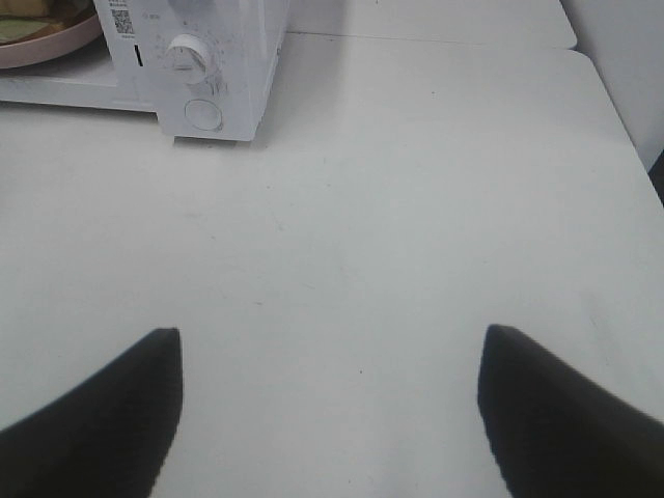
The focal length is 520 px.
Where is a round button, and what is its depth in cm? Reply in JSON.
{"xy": [203, 114], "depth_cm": 49.7}
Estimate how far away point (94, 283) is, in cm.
42.4
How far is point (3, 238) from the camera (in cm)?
45.2
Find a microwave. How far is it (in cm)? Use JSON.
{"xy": [188, 61], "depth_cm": 43.8}
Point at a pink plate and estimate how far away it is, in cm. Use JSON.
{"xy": [28, 52], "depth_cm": 49.3}
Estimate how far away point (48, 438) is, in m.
0.07
